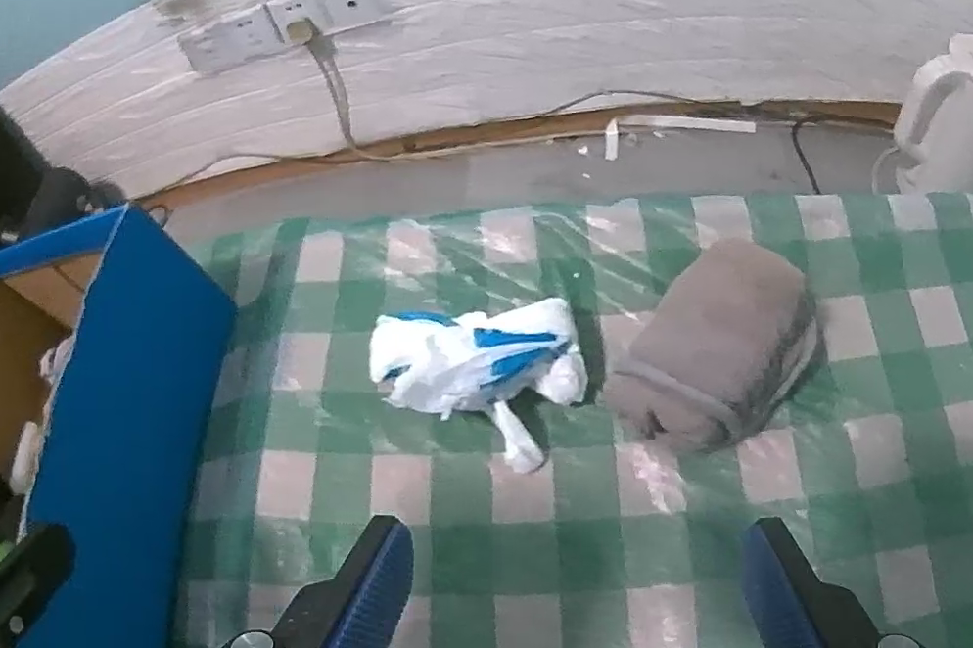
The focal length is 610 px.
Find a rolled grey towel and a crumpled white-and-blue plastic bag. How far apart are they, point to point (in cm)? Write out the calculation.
Rolled grey towel: pixel (715, 353), depth ≈ 24.3 cm
Crumpled white-and-blue plastic bag: pixel (480, 364), depth ≈ 25.9 cm
Gap in the image plane ≈ 9.8 cm
Depth gap = 25.9 - 24.3 = 1.6 cm
Total distance = √(gap in the image plane² + depth gap²) = √(9.8² + 1.6²) = 9.9 cm
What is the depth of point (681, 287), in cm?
26.4
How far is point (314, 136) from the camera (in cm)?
88.8
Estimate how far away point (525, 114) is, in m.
0.87
